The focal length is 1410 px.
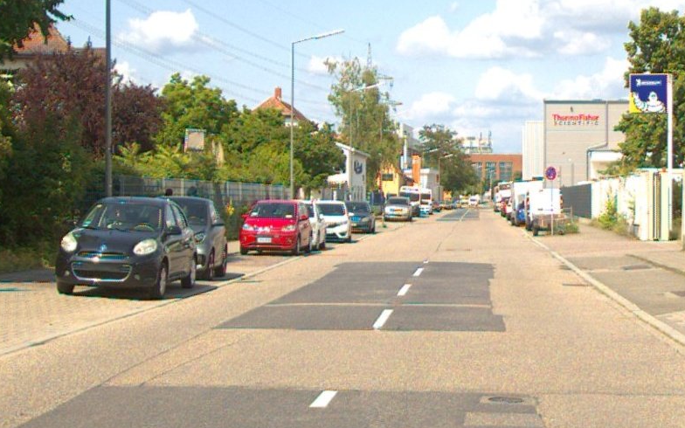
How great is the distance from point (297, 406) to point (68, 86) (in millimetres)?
46303

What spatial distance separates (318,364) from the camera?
42.5 feet

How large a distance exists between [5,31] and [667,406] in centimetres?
2266

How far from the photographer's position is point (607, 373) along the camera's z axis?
12.2m

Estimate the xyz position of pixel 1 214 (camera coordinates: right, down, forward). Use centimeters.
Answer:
(-792, 1, 3370)

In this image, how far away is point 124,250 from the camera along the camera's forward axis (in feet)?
72.9

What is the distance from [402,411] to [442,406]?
321mm

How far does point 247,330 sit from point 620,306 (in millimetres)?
6751

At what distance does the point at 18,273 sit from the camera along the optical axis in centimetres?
2663

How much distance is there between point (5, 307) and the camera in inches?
787

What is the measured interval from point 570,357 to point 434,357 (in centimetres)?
130

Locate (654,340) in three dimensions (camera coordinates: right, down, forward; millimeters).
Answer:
(3404, 1311, 15189)

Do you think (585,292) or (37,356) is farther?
(585,292)

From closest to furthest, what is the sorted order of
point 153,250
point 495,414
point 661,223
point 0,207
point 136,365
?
point 495,414 < point 136,365 < point 153,250 < point 0,207 < point 661,223

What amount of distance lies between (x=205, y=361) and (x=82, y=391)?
76.4 inches

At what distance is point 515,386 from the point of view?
11.5 m

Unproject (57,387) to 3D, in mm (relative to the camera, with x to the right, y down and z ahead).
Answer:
(-2297, 1337, 11673)

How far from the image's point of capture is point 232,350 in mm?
14239

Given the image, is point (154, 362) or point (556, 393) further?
point (154, 362)

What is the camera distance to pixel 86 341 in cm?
1540

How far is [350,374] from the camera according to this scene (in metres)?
12.2

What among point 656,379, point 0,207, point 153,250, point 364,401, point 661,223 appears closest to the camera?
point 364,401

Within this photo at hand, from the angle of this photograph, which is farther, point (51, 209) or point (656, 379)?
point (51, 209)
